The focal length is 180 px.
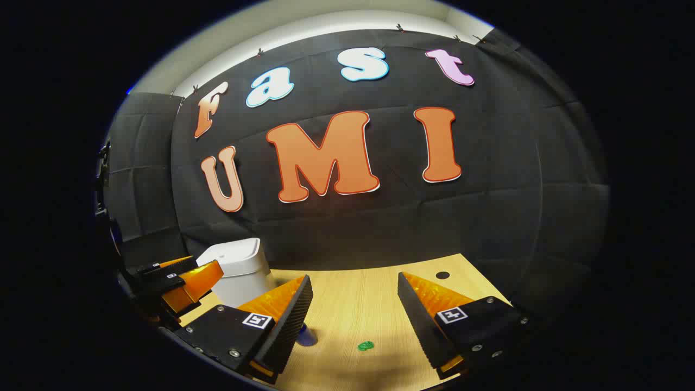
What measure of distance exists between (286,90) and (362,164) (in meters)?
0.48

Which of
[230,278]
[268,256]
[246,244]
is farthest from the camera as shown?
[268,256]

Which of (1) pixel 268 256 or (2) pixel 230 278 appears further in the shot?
(1) pixel 268 256

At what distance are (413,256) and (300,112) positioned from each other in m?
0.79

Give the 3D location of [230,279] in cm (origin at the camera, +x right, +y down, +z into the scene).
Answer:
(-29.5, 22.7, 31.7)

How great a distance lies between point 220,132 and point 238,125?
0.12m

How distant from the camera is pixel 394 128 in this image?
548 millimetres

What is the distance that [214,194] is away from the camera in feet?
2.20

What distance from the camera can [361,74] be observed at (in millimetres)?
510

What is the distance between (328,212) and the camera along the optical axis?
2.080ft

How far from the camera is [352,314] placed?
40.4 centimetres

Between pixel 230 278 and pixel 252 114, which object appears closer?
pixel 230 278

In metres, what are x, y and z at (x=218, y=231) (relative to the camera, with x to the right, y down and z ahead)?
(-0.687, 0.184, 0.716)

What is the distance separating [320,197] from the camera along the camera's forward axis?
0.62 m

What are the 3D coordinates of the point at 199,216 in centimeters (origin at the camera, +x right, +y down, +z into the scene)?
(-84.5, 10.3, 71.3)

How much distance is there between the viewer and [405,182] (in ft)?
1.92

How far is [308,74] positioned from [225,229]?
2.965 ft

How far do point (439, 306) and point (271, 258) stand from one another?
0.79m

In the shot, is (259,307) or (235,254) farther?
(235,254)

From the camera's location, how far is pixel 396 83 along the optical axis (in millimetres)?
506

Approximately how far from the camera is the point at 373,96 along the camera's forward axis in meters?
0.53

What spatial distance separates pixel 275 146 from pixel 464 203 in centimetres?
78.4

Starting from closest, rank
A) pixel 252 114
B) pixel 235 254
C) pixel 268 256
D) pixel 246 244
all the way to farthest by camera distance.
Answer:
1. pixel 235 254
2. pixel 246 244
3. pixel 252 114
4. pixel 268 256
